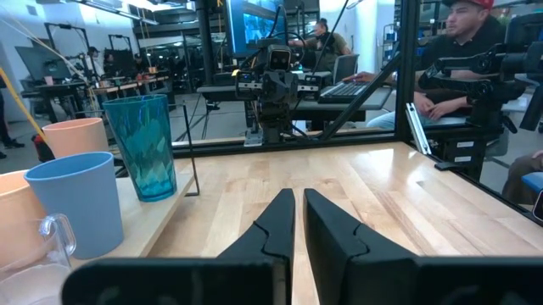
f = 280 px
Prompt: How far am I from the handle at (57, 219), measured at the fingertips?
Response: The straight-line distance between the gripper tips and the handle at (57, 219) is 24.4cm.

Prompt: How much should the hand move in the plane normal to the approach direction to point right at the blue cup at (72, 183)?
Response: The sideways and vertical offset from the gripper's axis to the blue cup at (72, 183) is 20.9cm left and 6.2cm down.

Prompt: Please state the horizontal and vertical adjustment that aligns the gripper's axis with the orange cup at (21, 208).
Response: The alignment correction needed for the orange cup at (21, 208) in the tool frame is 27.2cm left and 9.3cm down.

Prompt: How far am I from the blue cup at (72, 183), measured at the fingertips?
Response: The straight-line distance between the gripper tips and the blue cup at (72, 183) is 26.1cm.

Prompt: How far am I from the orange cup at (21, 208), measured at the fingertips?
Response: The straight-line distance between the gripper tips and the orange cup at (21, 208) is 32.4cm.

